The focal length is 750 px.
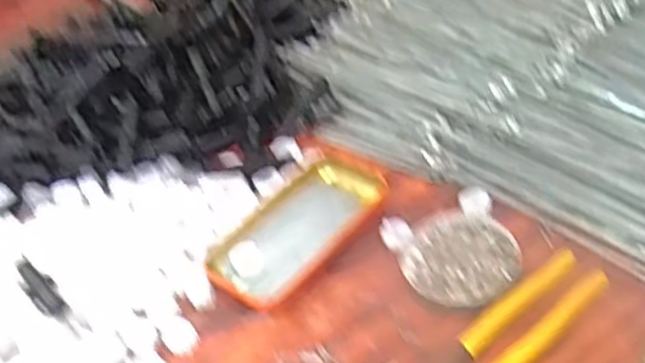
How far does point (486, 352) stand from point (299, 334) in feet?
0.431

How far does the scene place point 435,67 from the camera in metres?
0.654

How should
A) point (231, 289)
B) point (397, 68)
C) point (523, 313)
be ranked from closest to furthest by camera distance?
point (523, 313) → point (231, 289) → point (397, 68)

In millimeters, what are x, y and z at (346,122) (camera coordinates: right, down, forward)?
(23, -52, 677)

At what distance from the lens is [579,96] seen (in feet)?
1.949

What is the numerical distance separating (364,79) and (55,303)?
32.1 centimetres

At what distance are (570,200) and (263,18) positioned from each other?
36.8 cm

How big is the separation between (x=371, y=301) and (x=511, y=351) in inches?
4.21

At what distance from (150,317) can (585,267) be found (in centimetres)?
31.0

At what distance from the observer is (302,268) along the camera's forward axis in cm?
55.4

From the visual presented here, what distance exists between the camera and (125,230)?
613 millimetres

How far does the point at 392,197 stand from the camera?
2.013ft

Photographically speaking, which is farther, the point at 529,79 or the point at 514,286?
the point at 529,79

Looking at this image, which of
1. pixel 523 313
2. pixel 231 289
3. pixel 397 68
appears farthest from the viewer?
pixel 397 68

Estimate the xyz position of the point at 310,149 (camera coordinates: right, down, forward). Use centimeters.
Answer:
(-0.9, -2.8, 65.8)

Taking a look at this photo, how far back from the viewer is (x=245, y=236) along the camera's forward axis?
0.571 meters

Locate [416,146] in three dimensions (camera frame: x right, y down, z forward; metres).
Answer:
(0.079, -0.028, 0.618)

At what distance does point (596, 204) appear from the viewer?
53.4 centimetres

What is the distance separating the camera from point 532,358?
1.513ft

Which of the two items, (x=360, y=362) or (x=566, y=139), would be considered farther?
(x=566, y=139)

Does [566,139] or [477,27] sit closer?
[566,139]

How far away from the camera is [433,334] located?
49.2cm

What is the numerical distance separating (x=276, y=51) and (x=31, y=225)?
0.885 feet
